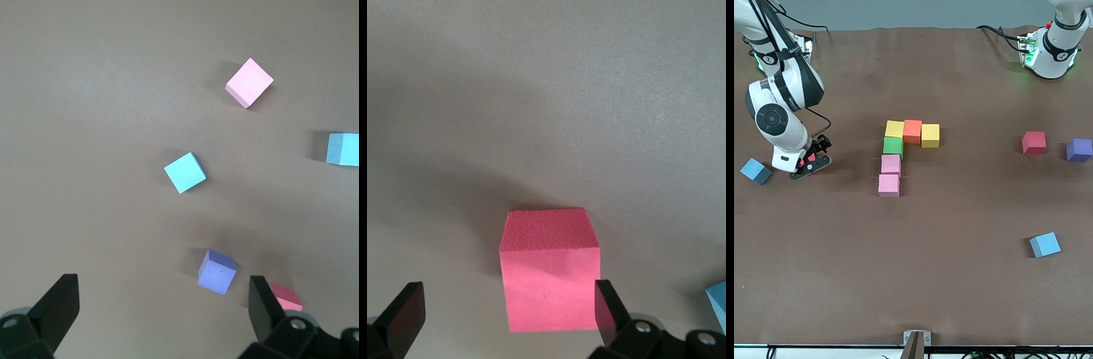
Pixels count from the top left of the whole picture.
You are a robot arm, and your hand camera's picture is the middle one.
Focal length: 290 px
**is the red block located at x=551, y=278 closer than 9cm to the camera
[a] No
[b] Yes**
a

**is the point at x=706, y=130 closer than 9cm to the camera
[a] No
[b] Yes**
a

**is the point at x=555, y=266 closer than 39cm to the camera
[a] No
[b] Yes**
b

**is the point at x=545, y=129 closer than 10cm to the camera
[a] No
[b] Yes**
a

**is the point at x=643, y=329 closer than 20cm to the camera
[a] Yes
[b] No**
a

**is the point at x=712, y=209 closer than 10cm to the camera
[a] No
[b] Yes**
a

